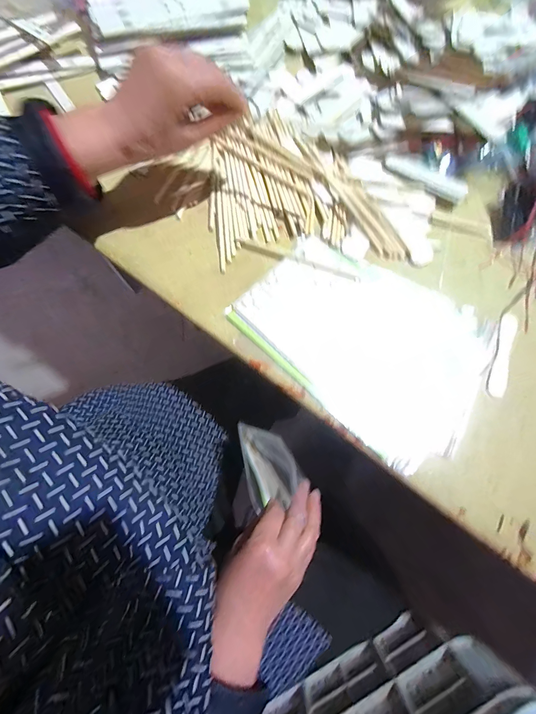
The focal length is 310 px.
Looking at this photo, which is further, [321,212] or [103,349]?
[103,349]

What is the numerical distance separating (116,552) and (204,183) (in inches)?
15.10

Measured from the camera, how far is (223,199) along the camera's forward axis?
370 mm

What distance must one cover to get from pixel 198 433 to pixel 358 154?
43.5cm

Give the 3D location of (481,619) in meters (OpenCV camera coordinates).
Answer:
(0.688, 0.847, 0.989)

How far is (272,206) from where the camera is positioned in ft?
1.201

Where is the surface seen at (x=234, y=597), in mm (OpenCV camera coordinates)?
(-31, 223, 285)

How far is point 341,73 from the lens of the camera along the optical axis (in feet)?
1.372

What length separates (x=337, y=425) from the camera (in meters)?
0.301

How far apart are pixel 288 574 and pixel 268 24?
2.335 ft

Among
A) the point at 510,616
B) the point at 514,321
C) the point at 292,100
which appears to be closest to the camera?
the point at 514,321

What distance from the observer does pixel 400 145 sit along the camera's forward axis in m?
0.379

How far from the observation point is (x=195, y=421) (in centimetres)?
46.4

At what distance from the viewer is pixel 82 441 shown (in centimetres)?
20.4

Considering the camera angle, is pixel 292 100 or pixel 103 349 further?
pixel 103 349

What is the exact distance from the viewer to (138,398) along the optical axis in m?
0.476

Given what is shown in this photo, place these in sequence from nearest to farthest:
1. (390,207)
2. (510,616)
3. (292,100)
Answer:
(390,207) < (292,100) < (510,616)

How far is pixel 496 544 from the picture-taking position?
10.70 inches

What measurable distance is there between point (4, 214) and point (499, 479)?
0.506 metres

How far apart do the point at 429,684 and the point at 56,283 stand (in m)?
1.325

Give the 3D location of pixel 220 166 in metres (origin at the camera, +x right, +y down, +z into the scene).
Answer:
(-0.059, -0.237, 0.381)

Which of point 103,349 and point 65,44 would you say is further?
point 103,349

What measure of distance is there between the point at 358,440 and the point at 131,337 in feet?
3.294
